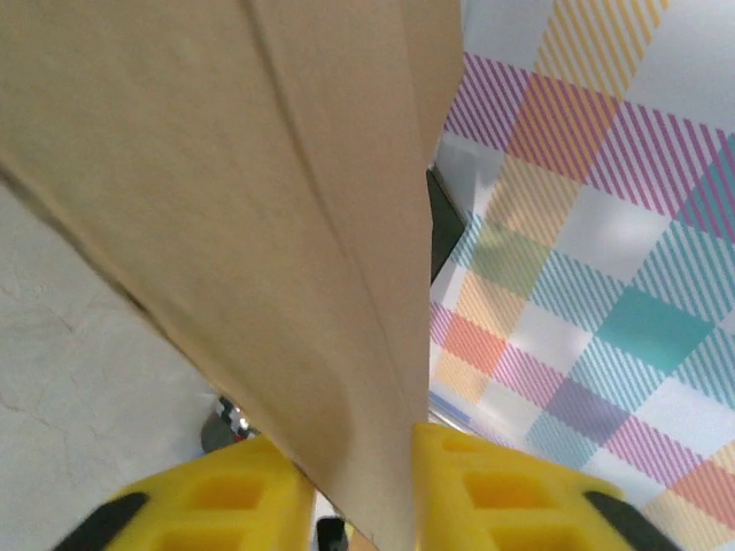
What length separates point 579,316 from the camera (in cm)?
54.6

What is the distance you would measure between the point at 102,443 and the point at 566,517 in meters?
0.353

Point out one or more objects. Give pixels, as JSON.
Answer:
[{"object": "cardboard panel", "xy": [264, 207]}]

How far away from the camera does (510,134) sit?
0.481 m

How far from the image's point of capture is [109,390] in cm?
30.5

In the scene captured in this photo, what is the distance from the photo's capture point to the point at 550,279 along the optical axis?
0.543 metres

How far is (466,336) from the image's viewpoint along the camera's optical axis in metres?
0.689

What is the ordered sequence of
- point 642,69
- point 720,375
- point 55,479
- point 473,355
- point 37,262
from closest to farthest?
point 37,262
point 55,479
point 642,69
point 720,375
point 473,355

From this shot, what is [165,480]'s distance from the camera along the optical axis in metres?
0.067

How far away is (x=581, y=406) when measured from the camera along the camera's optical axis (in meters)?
0.619

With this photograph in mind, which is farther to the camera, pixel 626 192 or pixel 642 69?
pixel 626 192

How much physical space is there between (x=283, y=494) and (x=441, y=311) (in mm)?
644

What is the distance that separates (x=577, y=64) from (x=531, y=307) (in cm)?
29.3

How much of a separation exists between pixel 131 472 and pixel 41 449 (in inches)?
3.99

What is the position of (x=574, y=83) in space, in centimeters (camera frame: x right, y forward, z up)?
(19.9, 41.7, 18.1)

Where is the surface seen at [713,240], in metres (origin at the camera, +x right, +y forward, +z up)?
(0.326, 0.413, 0.034)

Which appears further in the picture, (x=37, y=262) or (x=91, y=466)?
(x=91, y=466)

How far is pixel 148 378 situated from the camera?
330mm
